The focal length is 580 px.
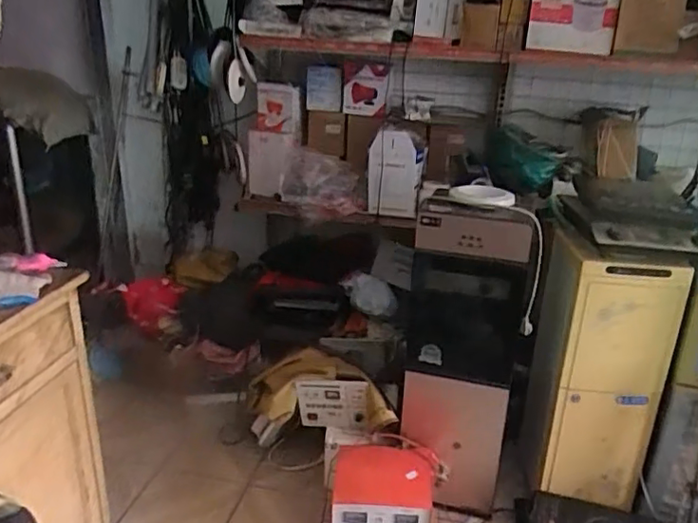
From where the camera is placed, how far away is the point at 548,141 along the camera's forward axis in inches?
59.31

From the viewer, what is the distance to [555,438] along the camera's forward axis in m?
1.567

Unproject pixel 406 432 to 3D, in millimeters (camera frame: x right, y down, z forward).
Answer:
(155, 454, 1552)

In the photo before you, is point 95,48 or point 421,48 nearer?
point 421,48

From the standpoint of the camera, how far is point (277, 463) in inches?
70.68

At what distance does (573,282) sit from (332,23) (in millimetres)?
827

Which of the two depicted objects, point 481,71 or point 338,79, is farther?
point 338,79

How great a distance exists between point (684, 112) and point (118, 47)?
2153 millimetres

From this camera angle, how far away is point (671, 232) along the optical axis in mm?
1250

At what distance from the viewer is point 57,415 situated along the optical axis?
1301 millimetres

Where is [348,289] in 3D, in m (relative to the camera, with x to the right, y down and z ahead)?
(-0.002, 0.092, 1.898)

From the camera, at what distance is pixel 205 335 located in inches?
77.24

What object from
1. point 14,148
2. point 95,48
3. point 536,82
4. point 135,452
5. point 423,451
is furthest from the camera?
point 95,48

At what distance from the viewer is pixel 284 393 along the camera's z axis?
5.521 ft

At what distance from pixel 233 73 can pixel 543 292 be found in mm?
1087

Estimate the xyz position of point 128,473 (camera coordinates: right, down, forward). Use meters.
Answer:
(-0.646, 0.622, 1.765)

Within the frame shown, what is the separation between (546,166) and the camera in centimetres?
155.1

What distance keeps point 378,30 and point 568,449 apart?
1.180 metres

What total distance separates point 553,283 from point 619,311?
0.177m

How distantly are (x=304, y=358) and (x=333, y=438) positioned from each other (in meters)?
0.240

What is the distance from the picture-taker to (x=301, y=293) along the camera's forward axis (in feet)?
6.316

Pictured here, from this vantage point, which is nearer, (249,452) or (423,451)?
(423,451)

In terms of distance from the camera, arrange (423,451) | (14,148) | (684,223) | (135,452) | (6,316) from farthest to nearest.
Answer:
(14,148), (135,452), (423,451), (684,223), (6,316)
